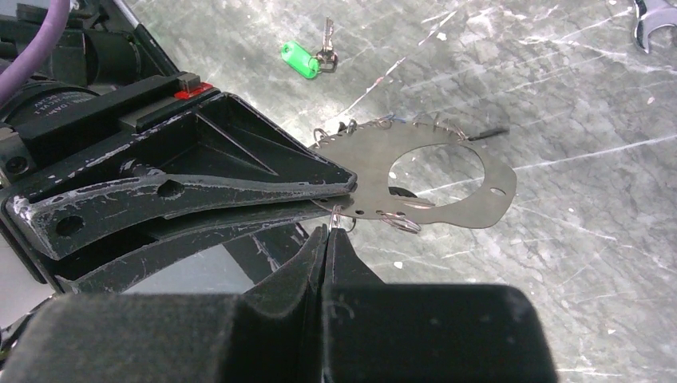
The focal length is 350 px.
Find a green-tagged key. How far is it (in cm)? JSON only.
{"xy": [297, 57], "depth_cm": 36.7}
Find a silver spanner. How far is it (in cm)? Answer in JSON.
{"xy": [659, 19], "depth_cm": 26.3}
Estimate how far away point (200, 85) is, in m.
0.17
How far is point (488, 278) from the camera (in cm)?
37.0
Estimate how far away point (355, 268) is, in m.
0.09
